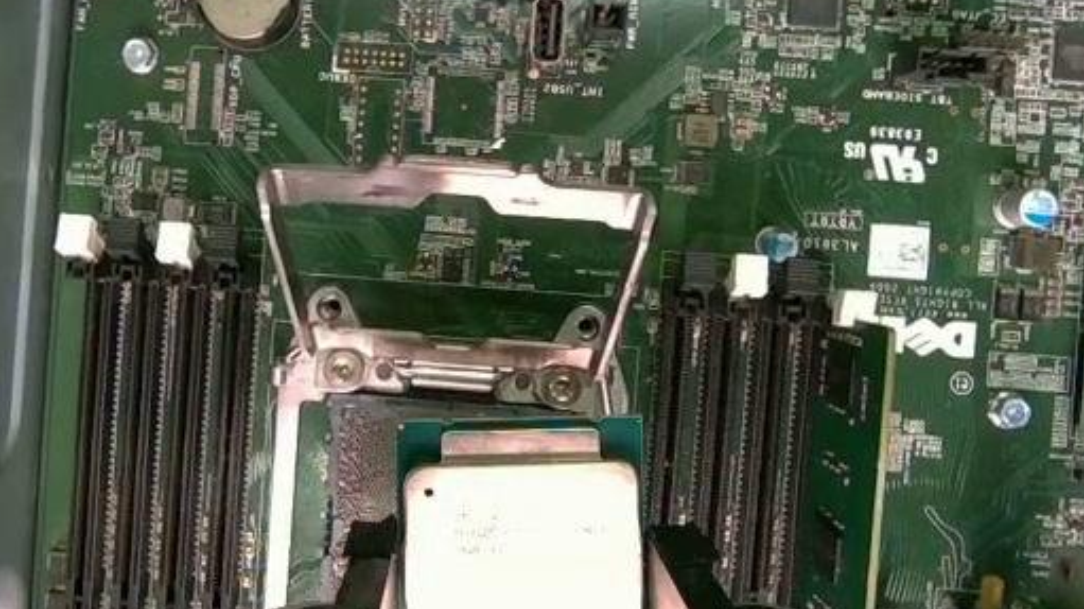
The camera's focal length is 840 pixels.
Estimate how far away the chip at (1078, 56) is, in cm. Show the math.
True span ≈ 1.2 cm
Endpoints: (1076, 84), (1082, 27)
Apparent span = sqrt((1082 - 1076)^2 + (84 - 27)^2) = 57 px
Depth = focal length * true span / apparent span = 840 * 1.2 / 57 = 17.7 cm
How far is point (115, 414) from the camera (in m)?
0.18
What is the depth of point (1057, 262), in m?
0.18
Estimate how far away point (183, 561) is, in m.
0.18
